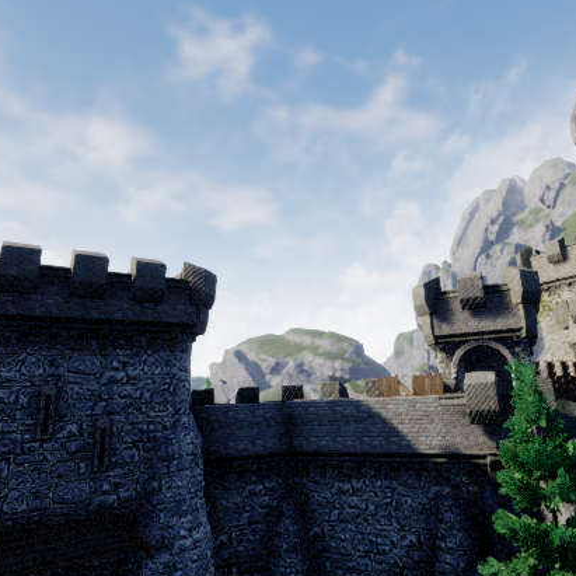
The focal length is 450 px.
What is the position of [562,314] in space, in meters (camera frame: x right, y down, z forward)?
(23.09, 2.20, 36.24)

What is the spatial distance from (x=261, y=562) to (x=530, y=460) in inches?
596

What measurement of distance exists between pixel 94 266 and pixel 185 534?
473 inches

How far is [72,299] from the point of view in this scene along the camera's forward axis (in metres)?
19.7

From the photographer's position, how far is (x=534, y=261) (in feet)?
135

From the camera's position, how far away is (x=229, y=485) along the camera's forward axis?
2391 centimetres

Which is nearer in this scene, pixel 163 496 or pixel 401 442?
pixel 163 496

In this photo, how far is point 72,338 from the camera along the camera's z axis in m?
19.9

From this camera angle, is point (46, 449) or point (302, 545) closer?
point (46, 449)

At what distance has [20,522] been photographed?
17.8 m

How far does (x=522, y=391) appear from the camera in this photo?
15.7 m

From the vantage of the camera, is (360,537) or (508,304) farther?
(508,304)

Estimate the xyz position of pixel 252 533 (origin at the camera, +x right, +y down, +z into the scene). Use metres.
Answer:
(-1.68, 12.45, 23.69)

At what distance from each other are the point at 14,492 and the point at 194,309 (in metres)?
9.76

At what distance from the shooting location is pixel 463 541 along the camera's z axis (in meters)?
19.6

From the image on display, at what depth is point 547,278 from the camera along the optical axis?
39.8m

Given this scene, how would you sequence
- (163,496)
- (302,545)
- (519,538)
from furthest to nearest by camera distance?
(302,545) → (163,496) → (519,538)

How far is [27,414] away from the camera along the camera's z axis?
18.6m

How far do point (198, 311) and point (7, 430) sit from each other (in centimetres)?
870

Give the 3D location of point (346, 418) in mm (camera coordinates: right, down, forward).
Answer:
(3127, 6686, 23362)

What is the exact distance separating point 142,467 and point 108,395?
3.42m

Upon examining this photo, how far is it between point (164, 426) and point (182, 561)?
5.40 meters

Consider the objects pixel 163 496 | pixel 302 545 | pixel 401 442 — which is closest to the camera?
pixel 163 496
